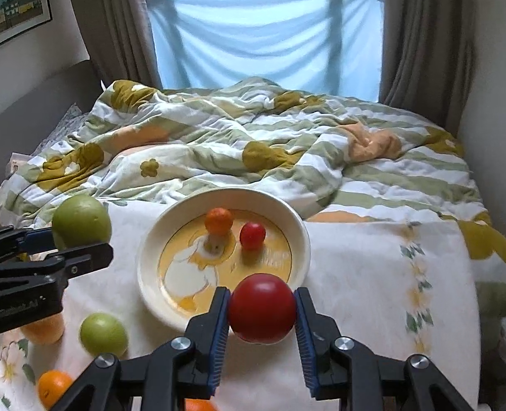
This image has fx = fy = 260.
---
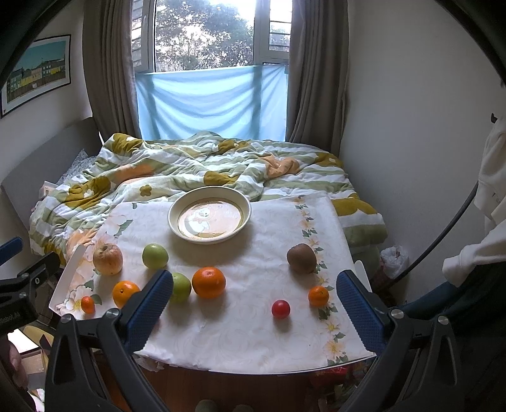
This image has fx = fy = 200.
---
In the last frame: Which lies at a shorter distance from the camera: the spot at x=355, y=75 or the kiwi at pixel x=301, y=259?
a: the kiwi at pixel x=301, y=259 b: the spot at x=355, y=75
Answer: a
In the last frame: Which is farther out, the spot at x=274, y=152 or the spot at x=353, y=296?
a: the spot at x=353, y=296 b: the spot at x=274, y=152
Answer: b
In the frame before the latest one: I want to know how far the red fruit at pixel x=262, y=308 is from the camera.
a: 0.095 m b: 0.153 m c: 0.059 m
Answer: a
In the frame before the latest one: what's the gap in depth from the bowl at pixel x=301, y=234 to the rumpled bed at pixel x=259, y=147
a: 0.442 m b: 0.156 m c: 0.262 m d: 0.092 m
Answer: a
